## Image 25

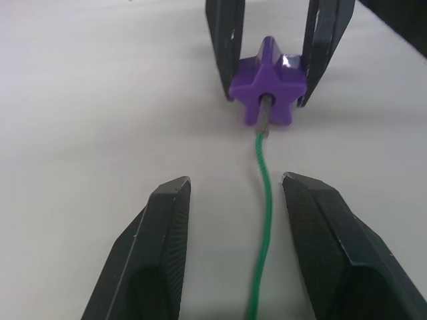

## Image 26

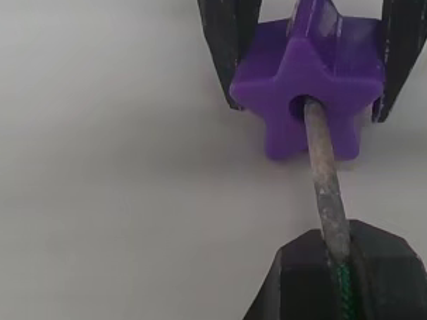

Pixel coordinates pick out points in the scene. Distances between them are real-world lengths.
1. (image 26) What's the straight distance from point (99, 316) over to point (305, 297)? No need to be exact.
About 2 inches.
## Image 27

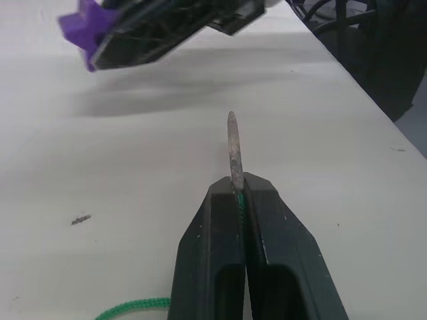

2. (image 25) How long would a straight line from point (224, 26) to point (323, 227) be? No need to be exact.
About 4 inches.
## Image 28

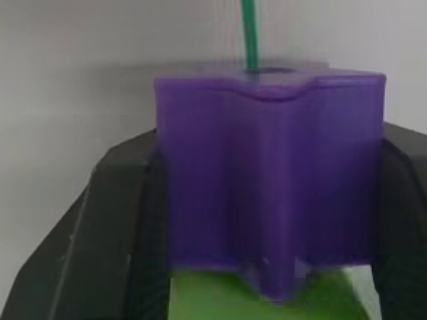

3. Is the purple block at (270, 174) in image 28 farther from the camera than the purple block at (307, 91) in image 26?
No.
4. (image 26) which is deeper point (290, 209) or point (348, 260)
Point (290, 209).
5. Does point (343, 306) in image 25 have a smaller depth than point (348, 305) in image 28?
Yes.
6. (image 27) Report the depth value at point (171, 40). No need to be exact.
About 5 inches.
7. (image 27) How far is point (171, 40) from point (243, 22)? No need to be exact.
About 2 inches.
